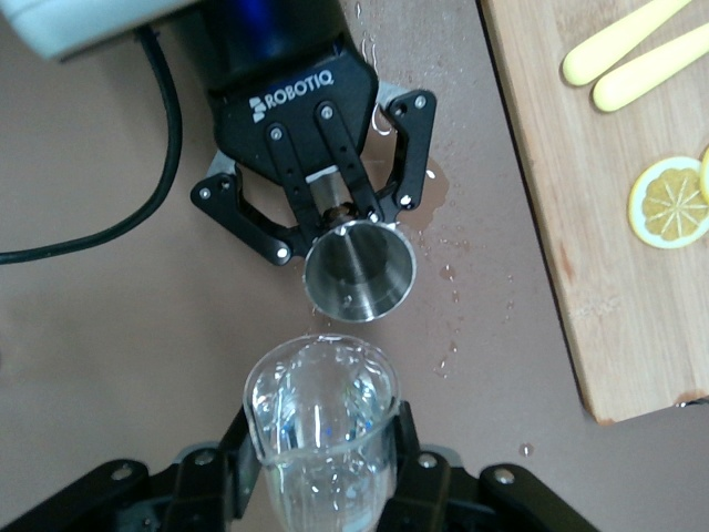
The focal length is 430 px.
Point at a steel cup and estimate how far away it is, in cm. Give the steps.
Position in the image: (360, 273)
Opposite edges: (304, 270), (414, 270)
Apparent size = 414 - 304 = 110 px
Real size ≈ 4.5 cm
Depth = focal length × real size / apparent size = 430 × 4.5 / 110 = 17.6 cm
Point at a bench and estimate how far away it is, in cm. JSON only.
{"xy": [133, 355], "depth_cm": 32.6}
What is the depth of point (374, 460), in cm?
14.6
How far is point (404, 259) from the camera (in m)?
0.173
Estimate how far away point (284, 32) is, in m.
0.141
